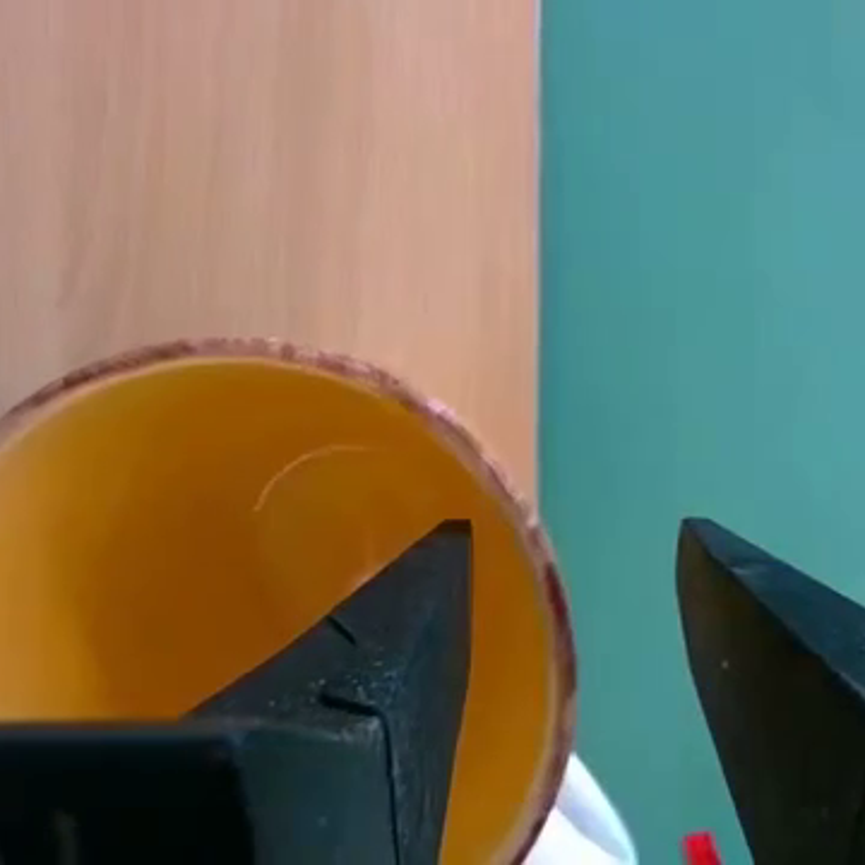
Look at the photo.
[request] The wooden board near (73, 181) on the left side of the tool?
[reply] yep
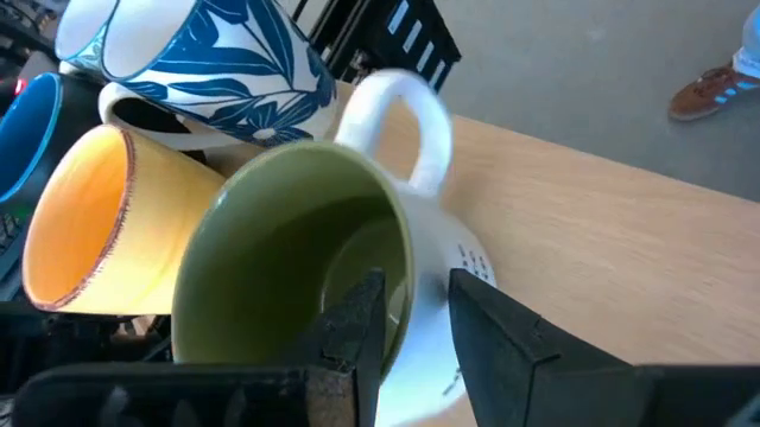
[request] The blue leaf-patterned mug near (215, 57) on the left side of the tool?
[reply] yep
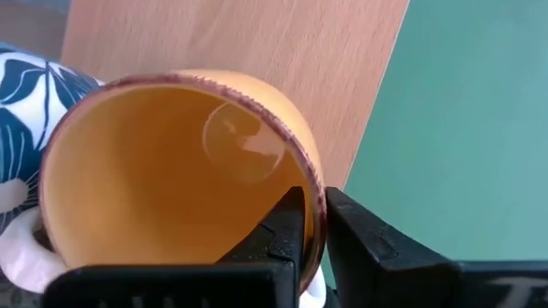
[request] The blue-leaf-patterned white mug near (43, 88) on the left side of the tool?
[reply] yep
